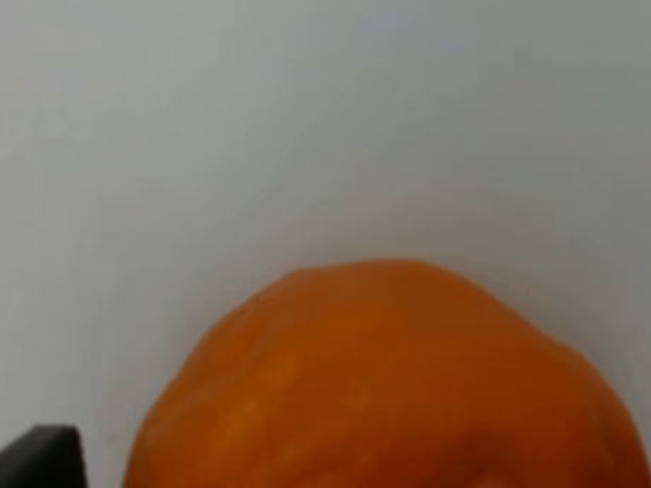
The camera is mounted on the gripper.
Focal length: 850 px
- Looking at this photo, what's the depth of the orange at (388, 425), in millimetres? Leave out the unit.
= 94
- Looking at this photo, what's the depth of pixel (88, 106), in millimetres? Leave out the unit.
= 139
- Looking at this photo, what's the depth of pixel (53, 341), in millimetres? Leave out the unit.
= 148
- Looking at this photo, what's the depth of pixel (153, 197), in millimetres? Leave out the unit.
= 143
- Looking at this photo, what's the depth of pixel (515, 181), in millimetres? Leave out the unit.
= 141
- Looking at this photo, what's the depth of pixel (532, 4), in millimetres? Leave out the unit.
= 134
